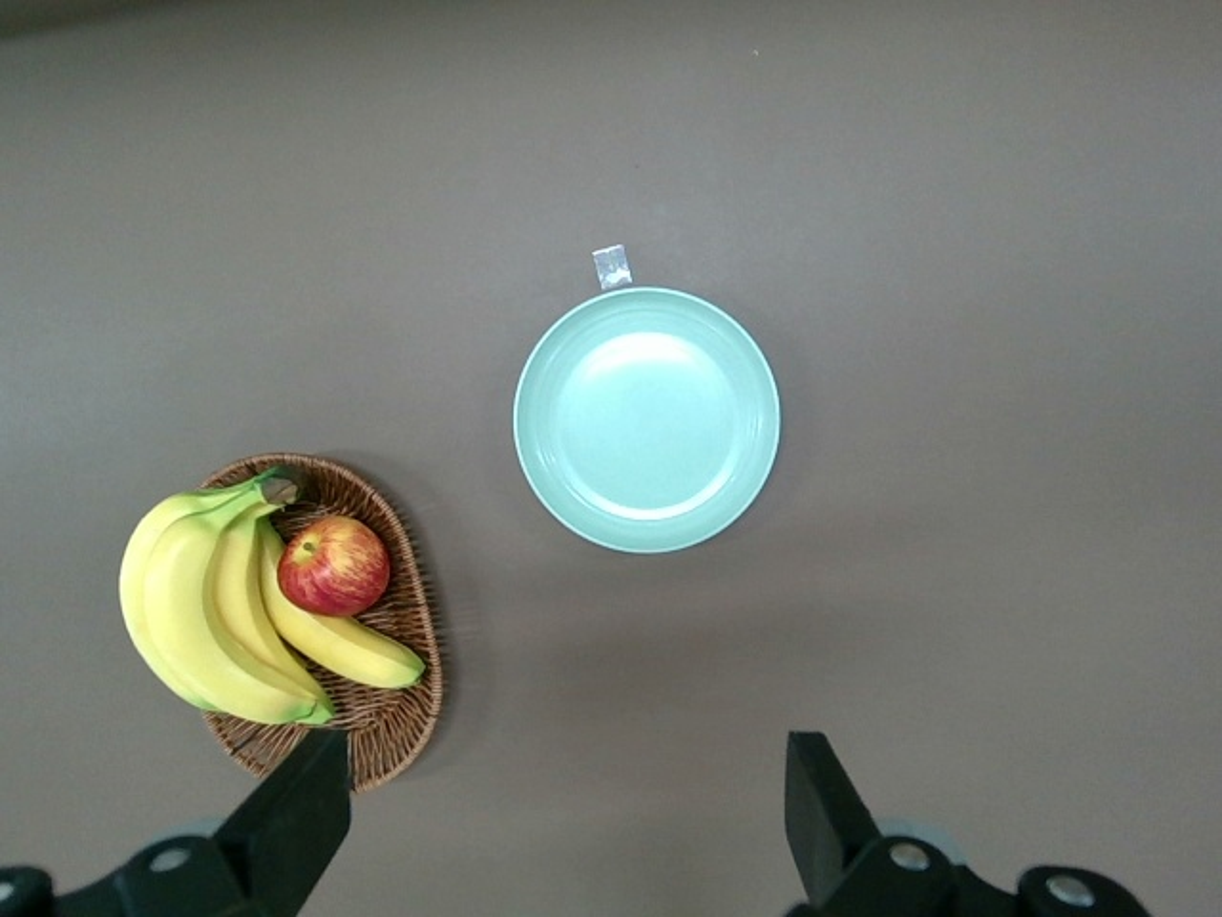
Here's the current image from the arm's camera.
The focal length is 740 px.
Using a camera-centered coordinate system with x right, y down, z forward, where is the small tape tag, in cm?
[-0.2, -15.1, 56.2]
